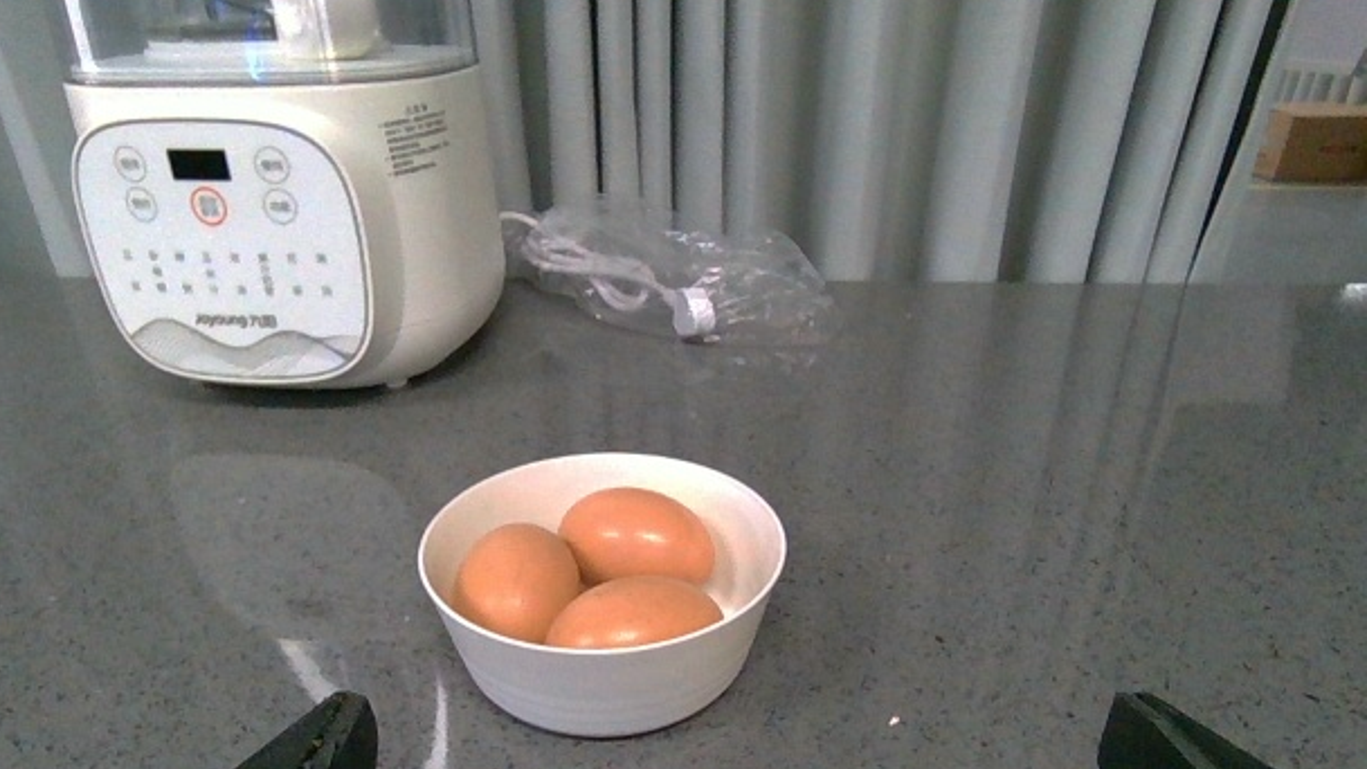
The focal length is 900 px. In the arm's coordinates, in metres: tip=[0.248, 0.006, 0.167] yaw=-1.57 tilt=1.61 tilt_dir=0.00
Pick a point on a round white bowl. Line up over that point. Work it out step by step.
Round white bowl: pixel (605, 682)
Where the gripper would land: below the picture
Error right in the picture ≈ -0.023 m
Error up in the picture ≈ 0.126 m
Picture right, in the arm's axes = (cos(yaw), sin(yaw)) = (cos(-1.57), sin(-1.57)) = (0.001, -1.000)
Picture up, in the arm's axes = (-sin(yaw), cos(yaw)) = (1.000, 0.001)
Move = error right · picture right + error up · picture up = -0.023 · (0.001, -1.000) + 0.126 · (1.000, 0.001) = (0.126, 0.023) m
New position = tip + move = (0.248, 0.006) + (0.126, 0.023) = (0.374, 0.029) m
Length of the move = √(0.126² + 0.023²) = 0.128 m
Lined up before moving (within 0.02 m)? 0.128 ≥ 0.02, so no
